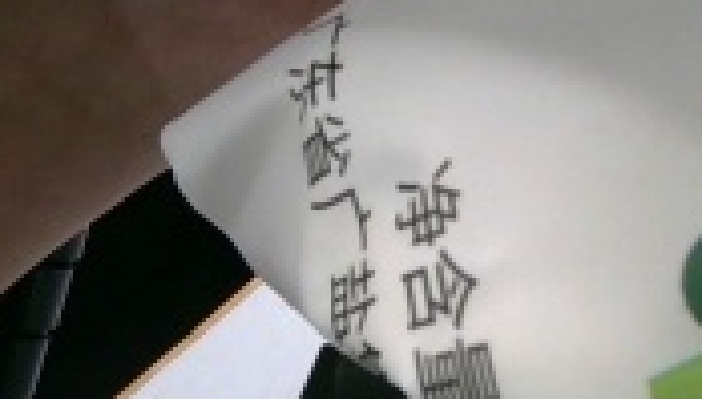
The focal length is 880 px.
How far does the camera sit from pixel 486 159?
7.1 cm

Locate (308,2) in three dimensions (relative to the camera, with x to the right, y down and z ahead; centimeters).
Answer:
(-0.5, -2.5, 11.4)

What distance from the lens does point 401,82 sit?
0.08 m

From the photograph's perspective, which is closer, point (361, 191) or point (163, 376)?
point (361, 191)

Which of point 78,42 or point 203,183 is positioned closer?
point 203,183

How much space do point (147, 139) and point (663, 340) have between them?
0.284 ft

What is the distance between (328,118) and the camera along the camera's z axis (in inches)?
3.22

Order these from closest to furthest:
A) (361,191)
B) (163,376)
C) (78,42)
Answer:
(361,191) → (78,42) → (163,376)

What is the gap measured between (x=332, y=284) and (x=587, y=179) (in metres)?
0.03

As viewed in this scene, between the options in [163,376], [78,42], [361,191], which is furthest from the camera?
[163,376]

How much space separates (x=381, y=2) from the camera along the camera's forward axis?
81 millimetres

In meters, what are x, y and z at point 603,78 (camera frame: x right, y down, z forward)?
(0.020, -0.010, 0.067)

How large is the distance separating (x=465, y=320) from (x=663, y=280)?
0.64 inches

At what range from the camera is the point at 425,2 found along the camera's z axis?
0.256 ft

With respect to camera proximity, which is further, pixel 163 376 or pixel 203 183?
pixel 163 376

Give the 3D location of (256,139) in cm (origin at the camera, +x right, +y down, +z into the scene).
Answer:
(-0.9, -0.6, 8.7)

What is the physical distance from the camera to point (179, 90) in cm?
12.3

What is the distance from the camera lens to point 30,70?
118mm

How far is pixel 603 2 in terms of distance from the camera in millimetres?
69

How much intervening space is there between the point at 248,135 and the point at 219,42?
35mm

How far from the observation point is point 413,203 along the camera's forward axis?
75mm
